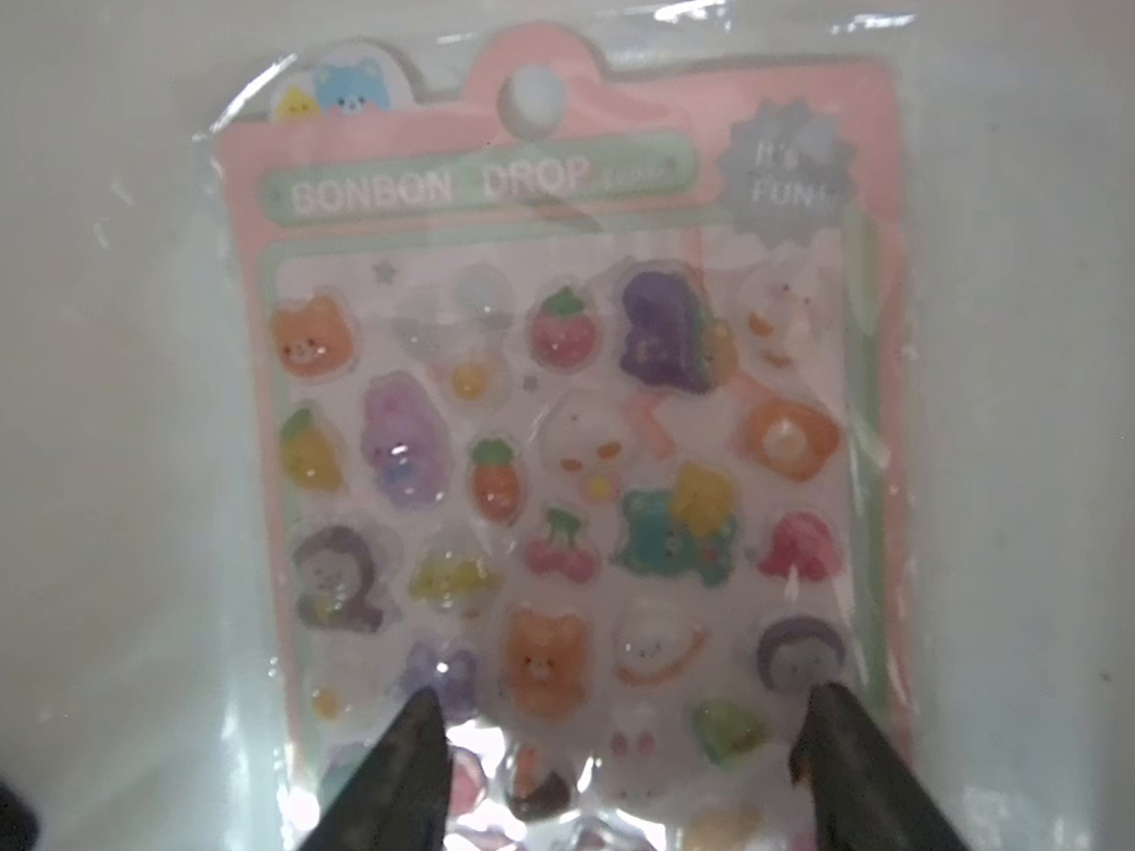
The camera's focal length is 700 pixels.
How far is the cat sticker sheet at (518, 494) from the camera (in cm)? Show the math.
Physical size ≈ 9.5 cm
Endpoints: (266, 497), (900, 490)
Size in the image = √((900 − 266)² + (497 − 490)²) = 634 px
Depth = focal length × physical size ÷ size in the image = 700 × 9.5 ÷ 634 = 10.5 cm
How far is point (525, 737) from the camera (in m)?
0.10
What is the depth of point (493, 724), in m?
0.10
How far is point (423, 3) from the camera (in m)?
0.10
